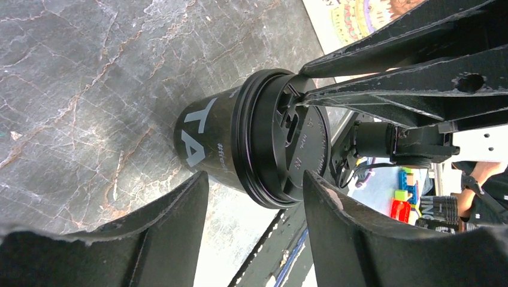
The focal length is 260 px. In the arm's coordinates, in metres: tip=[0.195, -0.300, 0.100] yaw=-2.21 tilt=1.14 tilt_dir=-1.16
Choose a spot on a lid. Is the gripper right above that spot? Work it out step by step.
Lid: at (290, 130)
Where the gripper would land: (254, 176)
Gap right in the picture ≈ 0.013 m
Gap up in the picture ≈ 0.027 m
Picture right, in the arm's axes = (cos(yaw), sin(yaw)) = (cos(-2.21), sin(-2.21)) = (-0.597, -0.803)
Picture up, in the arm's axes = (-sin(yaw), cos(yaw)) = (0.803, -0.597)
Move = gap right · picture right + gap up · picture up = 0.013 · (-0.597, -0.803) + 0.027 · (0.803, -0.597) = (0.014, -0.027) m
Target = tip + move = (0.195, -0.300) + (0.014, -0.027) = (0.209, -0.327) m
Length of the move = √(0.014² + (-0.027)²) = 0.030 m
Lined up (within 0.02 m)? 0.030 ≥ 0.02, so no
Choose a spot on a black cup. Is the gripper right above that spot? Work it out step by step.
Black cup: at (253, 139)
Where the gripper would land: (254, 176)
Gap right in the picture ≈ -0.011 m
Gap up in the picture ≈ 0.021 m
Picture right, in the arm's axes = (cos(yaw), sin(yaw)) = (cos(-2.21), sin(-2.21)) = (-0.597, -0.803)
Picture up, in the arm's axes = (-sin(yaw), cos(yaw)) = (0.803, -0.597)
Move = gap right · picture right + gap up · picture up = -0.011 · (-0.597, -0.803) + 0.021 · (0.803, -0.597) = (0.023, -0.004) m
Target = tip + move = (0.195, -0.300) + (0.023, -0.004) = (0.218, -0.304) m
Length of the move = √(0.023² + (-0.004)²) = 0.023 m
Lined up (within 0.02 m)? 0.023 ≥ 0.02, so no
